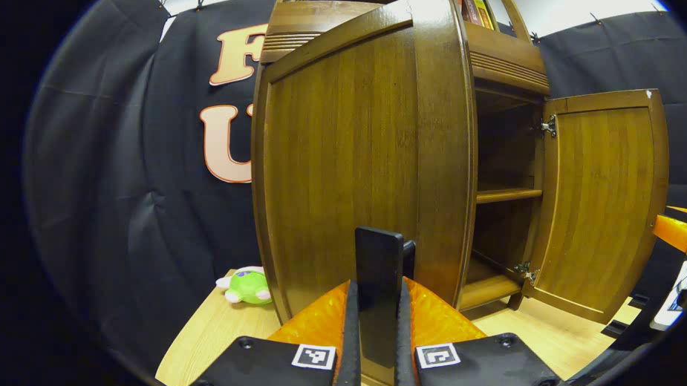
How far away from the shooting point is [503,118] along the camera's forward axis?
513mm

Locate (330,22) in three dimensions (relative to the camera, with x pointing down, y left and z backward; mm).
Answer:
(-305, 31, -287)

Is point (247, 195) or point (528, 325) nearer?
point (528, 325)

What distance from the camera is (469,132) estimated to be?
0.108m

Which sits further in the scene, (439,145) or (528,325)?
(528,325)

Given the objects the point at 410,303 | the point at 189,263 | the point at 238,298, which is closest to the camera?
the point at 410,303

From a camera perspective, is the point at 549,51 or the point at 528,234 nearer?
the point at 528,234

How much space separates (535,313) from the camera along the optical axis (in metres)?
0.438

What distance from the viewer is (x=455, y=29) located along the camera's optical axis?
100 millimetres

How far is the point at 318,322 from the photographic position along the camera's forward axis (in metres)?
0.092

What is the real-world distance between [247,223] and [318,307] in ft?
3.096

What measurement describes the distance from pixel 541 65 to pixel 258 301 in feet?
3.484

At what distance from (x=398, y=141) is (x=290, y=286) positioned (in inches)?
11.85

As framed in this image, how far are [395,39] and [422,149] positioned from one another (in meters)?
0.102

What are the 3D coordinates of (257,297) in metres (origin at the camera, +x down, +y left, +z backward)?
(0.367, 0.274, -0.641)

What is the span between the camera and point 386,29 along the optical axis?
0.143m

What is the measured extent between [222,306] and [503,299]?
0.913 metres

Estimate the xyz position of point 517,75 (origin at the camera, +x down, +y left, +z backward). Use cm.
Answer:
(-26.4, -34.2, -32.4)

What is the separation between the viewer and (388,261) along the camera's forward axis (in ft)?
0.369

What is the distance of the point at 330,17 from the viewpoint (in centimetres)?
28.6

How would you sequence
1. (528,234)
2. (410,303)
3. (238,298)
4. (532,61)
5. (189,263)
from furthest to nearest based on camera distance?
(189,263)
(238,298)
(528,234)
(532,61)
(410,303)

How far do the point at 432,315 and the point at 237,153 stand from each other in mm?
951

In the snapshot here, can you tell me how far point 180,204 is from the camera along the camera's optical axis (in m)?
0.869
